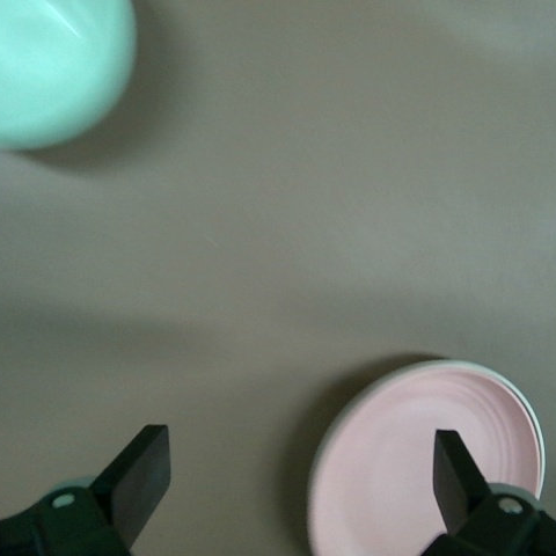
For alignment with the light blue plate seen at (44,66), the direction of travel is left.
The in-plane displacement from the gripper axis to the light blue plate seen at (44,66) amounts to 0.16 m to the left and 0.18 m up.
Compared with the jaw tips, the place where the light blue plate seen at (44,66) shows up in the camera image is higher.
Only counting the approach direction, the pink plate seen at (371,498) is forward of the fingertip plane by 0.17 m.
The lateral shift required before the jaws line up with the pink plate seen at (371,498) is 0.04 m to the right.
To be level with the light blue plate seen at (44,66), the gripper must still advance 0.11 m.
